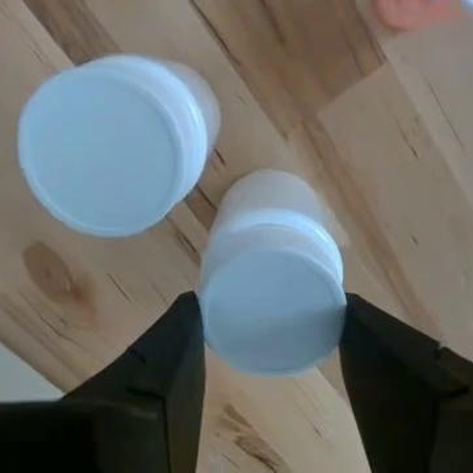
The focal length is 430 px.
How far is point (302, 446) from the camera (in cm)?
20.8
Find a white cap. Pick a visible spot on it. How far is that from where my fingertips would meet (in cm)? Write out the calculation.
Where the fingertips would meet: at (277, 310), depth ≈ 10.9 cm
White cap: at (114, 139), depth ≈ 8.6 cm
Forward = object depth - fingertip depth = 8.6 - 10.9 = -2.3 cm
Right of the fingertips ≈ -3.5 cm
Down from the fingertips ≈ -3.8 cm
Total distance = sqrt(forward^2 + right^2 + down^2) = sqrt((-2.3)^2 + (-3.5)^2 + (-3.8)^2) = 5.7 cm
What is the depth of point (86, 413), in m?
0.037
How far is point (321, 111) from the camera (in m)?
0.150
